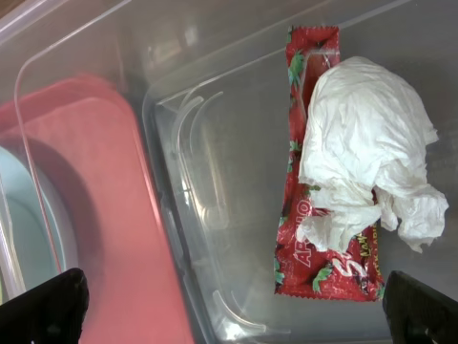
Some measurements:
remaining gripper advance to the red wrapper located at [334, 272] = 49 mm
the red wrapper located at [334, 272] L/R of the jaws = right
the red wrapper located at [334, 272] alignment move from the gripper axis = right 49 mm; down 40 mm
